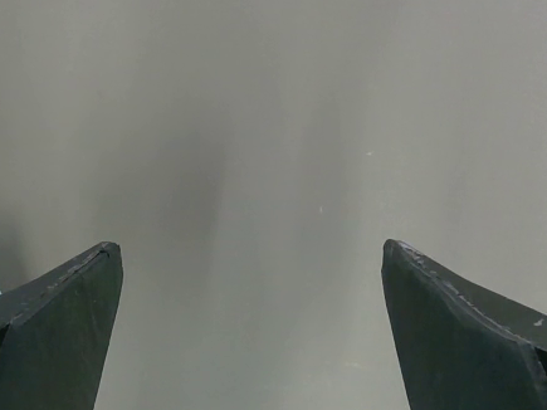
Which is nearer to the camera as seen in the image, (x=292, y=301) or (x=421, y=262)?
(x=421, y=262)

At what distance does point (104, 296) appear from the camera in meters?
0.13

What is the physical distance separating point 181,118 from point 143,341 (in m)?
0.12

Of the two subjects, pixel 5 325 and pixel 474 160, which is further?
pixel 474 160

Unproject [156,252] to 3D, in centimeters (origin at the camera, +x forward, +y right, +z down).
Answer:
(25.2, -6.1, 2.4)

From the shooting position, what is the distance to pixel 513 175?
0.28 meters

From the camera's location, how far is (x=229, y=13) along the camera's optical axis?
0.26m

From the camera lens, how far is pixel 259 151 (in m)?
0.26

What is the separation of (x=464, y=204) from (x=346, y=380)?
113 millimetres

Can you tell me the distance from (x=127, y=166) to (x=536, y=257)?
0.23 meters

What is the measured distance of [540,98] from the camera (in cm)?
27.9

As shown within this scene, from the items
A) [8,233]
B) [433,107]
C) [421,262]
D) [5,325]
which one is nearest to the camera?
[5,325]

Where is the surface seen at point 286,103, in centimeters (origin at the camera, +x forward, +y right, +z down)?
(26.3, 0.6, -5.4)

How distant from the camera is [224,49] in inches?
10.24

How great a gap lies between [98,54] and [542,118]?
0.25 meters

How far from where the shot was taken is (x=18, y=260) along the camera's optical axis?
0.799 ft

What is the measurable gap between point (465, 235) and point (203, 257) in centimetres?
14.1

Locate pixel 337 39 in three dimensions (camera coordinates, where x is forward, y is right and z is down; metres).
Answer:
(0.267, 0.035, -0.090)

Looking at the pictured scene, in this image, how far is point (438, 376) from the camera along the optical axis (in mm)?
106

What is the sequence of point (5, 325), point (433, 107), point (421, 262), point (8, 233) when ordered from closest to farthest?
point (5, 325), point (421, 262), point (8, 233), point (433, 107)

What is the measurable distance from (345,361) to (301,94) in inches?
5.61

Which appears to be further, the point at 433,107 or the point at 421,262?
the point at 433,107

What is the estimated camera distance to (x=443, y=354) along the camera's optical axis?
0.10 metres
